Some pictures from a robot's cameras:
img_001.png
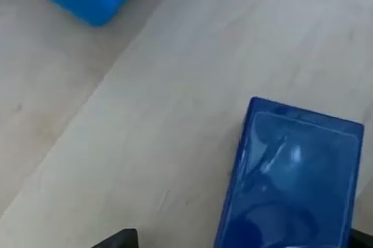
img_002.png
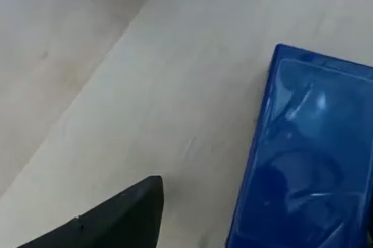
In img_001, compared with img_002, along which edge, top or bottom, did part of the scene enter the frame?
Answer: top
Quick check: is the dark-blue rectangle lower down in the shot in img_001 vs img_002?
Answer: yes
